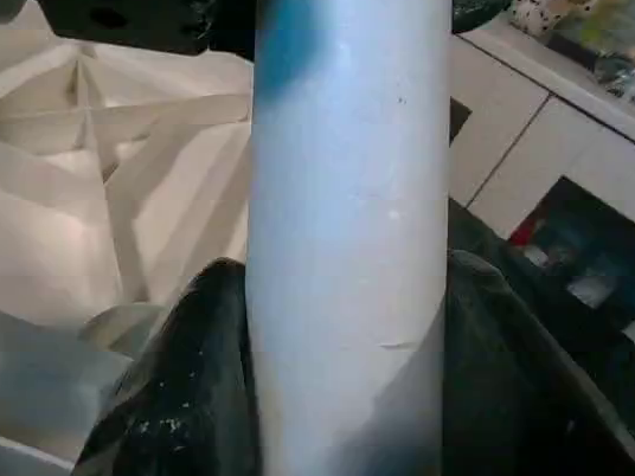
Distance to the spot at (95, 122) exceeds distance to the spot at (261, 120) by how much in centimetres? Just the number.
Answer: 28.6
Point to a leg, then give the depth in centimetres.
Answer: (350, 239), 8.2 centimetres
